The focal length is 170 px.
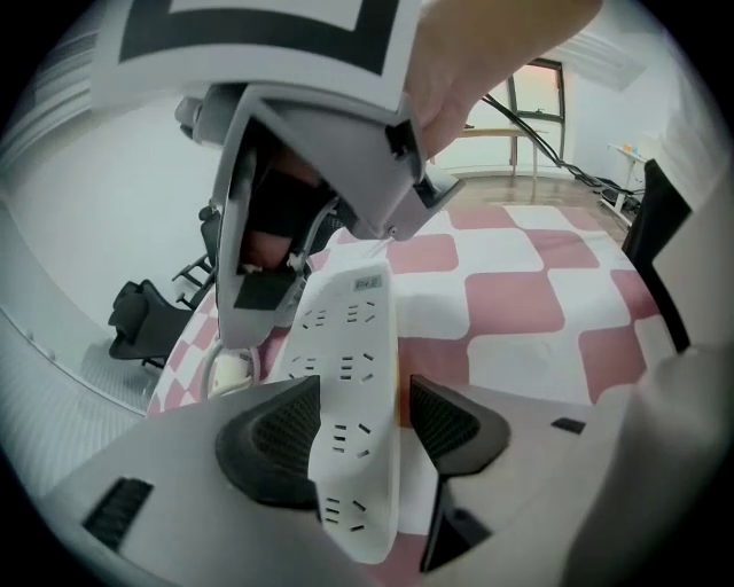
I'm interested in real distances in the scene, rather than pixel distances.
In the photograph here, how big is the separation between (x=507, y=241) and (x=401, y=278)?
0.426ft

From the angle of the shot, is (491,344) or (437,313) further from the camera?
(437,313)

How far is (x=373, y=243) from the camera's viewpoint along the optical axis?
0.765ft

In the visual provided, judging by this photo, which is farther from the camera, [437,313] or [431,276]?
[431,276]

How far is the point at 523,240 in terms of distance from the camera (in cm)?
15.0

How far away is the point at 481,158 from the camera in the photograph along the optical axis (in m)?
1.620

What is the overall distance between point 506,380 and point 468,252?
0.129 meters

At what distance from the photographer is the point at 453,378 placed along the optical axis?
0.344ft

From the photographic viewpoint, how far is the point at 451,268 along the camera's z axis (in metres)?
0.163

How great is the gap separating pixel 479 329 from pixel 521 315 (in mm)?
38

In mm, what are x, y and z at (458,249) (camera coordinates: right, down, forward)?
(103, -49, 175)

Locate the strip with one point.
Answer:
[351,377]

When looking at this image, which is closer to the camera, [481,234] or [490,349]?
[490,349]

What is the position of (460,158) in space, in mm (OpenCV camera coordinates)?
(1196, -1697, 1680)

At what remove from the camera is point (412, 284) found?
16.7 centimetres

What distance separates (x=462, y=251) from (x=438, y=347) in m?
0.111

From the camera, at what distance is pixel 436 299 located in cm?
14.8

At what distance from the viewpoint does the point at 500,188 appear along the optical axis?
1562 millimetres
